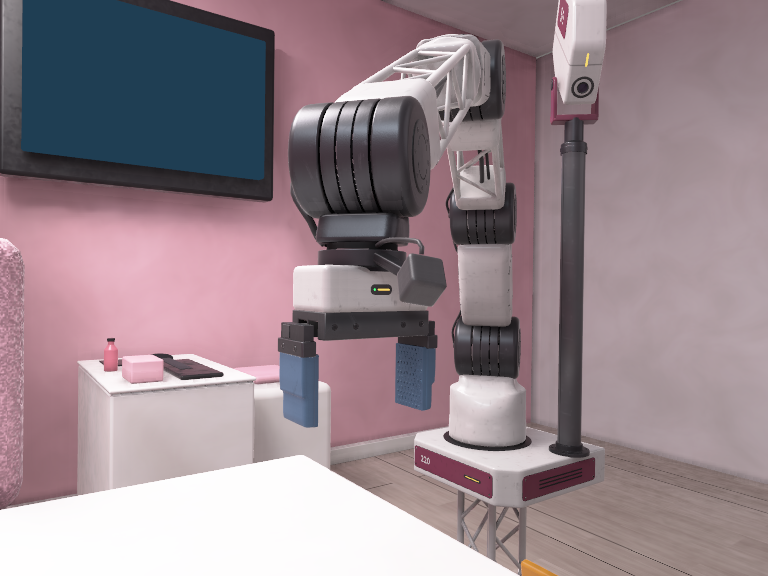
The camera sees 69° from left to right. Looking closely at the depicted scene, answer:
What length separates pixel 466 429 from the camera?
131.8cm

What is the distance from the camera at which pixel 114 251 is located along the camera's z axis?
266.1 cm

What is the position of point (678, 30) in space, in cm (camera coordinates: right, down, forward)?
(183.1, -160.1, 349.2)

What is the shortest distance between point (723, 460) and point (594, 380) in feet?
3.02

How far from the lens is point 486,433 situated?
4.255 feet

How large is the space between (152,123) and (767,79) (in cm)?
323.2

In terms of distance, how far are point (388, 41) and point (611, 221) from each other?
6.284ft

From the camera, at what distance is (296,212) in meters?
3.21

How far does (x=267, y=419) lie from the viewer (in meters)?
2.37

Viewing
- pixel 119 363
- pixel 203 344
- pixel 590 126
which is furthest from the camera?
pixel 590 126

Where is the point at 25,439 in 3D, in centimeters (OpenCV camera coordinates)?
(-157.4, 66.5, 246.5)

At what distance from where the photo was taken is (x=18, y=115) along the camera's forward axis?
7.546 feet

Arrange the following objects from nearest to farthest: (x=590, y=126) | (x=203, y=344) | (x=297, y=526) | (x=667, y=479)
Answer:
(x=297, y=526)
(x=203, y=344)
(x=667, y=479)
(x=590, y=126)

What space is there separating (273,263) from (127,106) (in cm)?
106.3

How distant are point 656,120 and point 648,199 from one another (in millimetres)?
503

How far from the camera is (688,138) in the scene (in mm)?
3438

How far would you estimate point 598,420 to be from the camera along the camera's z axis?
393.2 cm

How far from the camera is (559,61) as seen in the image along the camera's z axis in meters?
1.28

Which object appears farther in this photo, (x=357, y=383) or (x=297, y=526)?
(x=357, y=383)

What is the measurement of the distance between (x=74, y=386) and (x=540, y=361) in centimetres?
317.4

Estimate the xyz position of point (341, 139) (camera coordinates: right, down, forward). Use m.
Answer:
(-0.030, -0.106, 0.400)

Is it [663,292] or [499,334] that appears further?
[663,292]
